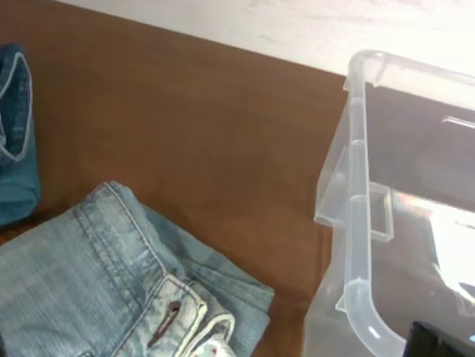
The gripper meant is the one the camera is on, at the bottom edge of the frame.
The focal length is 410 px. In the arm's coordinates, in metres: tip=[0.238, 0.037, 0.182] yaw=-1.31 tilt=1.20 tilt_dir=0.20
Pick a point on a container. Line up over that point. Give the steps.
Container: at (464, 187)
Going straight down, the gripper lands: below the picture
Gap right in the picture ≈ 0.289 m
Gap up in the picture ≈ 0.252 m
Picture right, in the arm's axes = (cos(yaw), sin(yaw)) = (cos(-1.31), sin(-1.31)) = (0.258, -0.966)
Picture up, in the arm's axes = (-sin(yaw), cos(yaw)) = (0.966, 0.258)
Move = gap right × picture right + gap up × picture up = 0.289 × (0.258, -0.966) + 0.252 × (0.966, 0.258) = (0.318, -0.214) m
Goal = tip + move = (0.238, 0.037) + (0.318, -0.214) = (0.556, -0.177) m
Length of the move = √(0.318² + (-0.214)²) = 0.383 m
Lined up already (within 0.02 m)? 0.383 ≥ 0.02, so no
